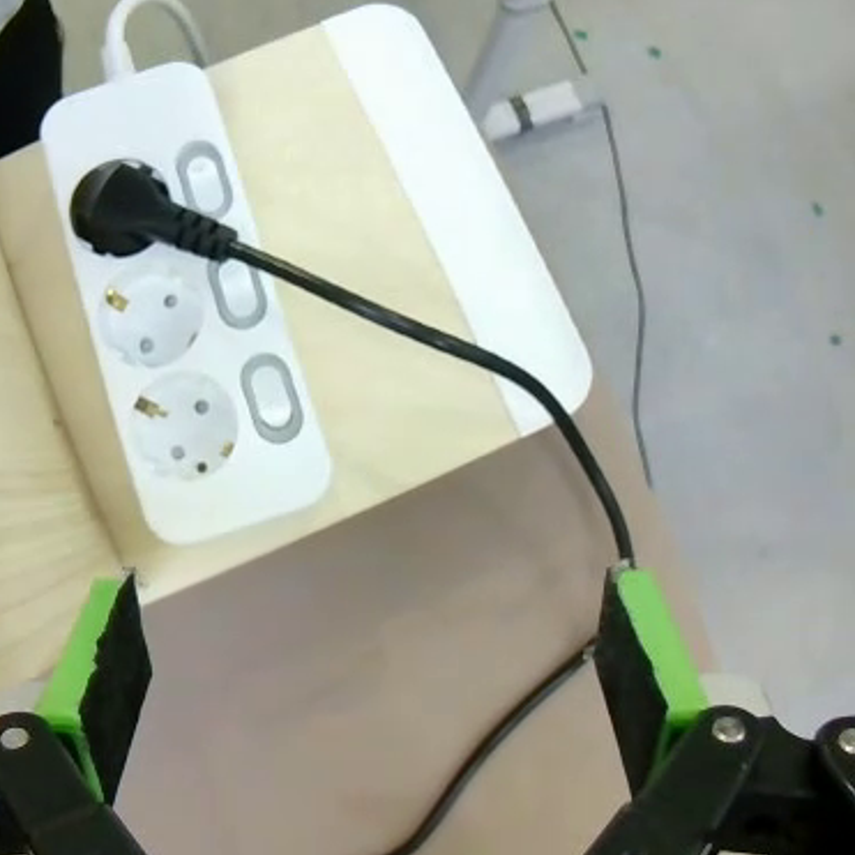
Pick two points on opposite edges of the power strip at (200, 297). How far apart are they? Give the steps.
Physical span ≈ 6.7 cm
Edge pixels: (89, 332), (265, 277)
Apparent span = √((265 - 89)² + (332 - 277)²) = 184 px
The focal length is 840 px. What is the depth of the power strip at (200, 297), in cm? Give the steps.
Distance = focal length × physical span / apparent span = 840 × 6.7 / 184 = 30.6 cm
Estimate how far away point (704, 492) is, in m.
1.303
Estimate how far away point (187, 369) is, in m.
0.290
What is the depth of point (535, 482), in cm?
37.9
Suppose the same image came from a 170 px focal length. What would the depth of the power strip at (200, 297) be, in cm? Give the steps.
Distance = focal length × physical span / apparent span = 170 × 6.7 / 184 = 6.2 cm
